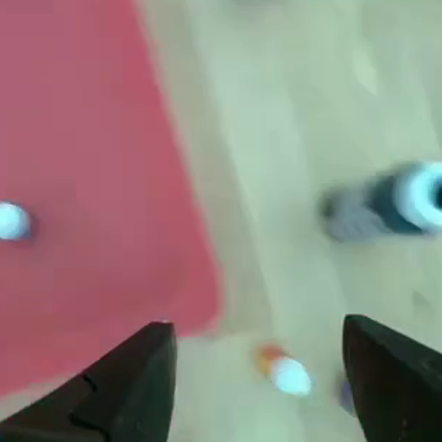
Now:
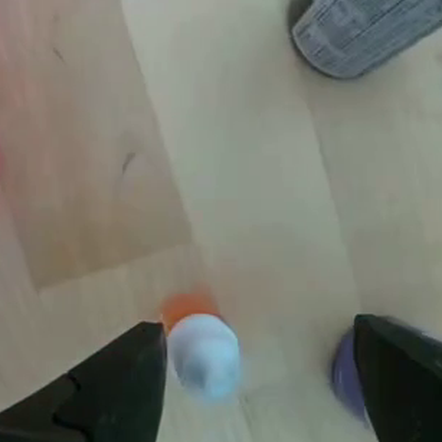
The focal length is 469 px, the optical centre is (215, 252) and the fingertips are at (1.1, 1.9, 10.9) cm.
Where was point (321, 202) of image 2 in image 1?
[337, 300]
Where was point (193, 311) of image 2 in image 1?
[278, 355]
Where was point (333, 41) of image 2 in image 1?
[344, 231]
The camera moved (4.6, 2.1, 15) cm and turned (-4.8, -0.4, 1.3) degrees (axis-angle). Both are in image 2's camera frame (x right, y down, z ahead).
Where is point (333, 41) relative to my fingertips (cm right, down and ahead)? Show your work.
Match in image 1: (344, 231)
Lens distortion: small
Corrected for the turn = (344, 231) rotated by (4.8, 0.4, -1.3) degrees = (348, 188)
Disparity in y = 188 - 41 = 147 px
Pixels from centre = 188 - 252 = -64 px
Depth = (focal length * move down - pixels from centre * move ahead) / disparity = (469 * 2.1 - (-64) * 15) / 147 = (984.9 - (-960)) / 147 = 1944.9 / 147 = 13.2 cm
Right of the camera = (x - centre x) * depth / focal length = (333 - 215) * 13.2 / 469 = 3.3 cm
Down from the camera = (y - centre y) * depth / focal length = (41 - 252) * 13.2 / 469 = -5.9 cm
Offset = (right, down, depth) - fingertips = (3.3, -5.9, 13.2) - (1.1, 1.9, 10.9) = (2.2, -7.8, 2.3) cm
If I closed now, would that point be between the fingertips? no
